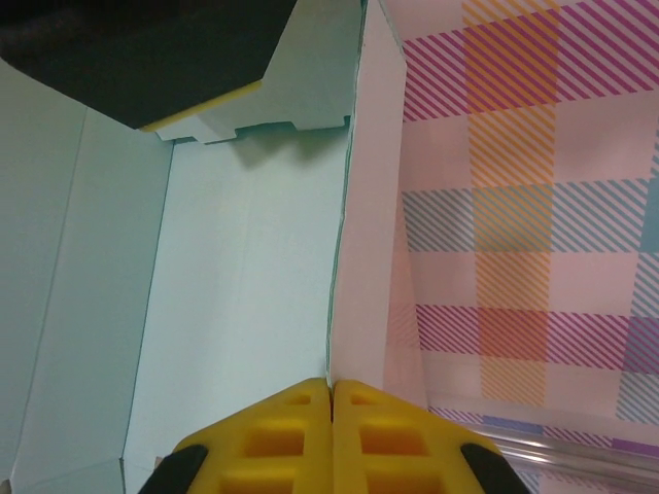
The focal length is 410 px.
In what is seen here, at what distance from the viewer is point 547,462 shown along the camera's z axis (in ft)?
1.977

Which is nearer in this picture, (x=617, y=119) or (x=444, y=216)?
(x=617, y=119)

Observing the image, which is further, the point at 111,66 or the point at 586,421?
the point at 586,421

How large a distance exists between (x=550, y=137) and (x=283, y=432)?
1.521 ft

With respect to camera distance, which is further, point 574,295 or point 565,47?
point 574,295

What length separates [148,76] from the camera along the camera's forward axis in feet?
0.279

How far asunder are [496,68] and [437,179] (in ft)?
0.448

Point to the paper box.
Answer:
(248, 268)

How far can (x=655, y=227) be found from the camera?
433 mm

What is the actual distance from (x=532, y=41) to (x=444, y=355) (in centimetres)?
43.5

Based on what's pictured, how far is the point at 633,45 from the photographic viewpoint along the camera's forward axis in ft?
1.222

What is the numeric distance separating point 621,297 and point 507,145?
0.234 m

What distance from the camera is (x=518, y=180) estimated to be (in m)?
0.465

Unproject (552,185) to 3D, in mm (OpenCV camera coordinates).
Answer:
(257, -71, 453)

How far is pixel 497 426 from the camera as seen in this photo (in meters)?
0.650

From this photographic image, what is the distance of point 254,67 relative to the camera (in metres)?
0.100

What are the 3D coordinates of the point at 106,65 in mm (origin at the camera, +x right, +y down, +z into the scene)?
(-42, -35, 77)

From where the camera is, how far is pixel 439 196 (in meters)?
0.508
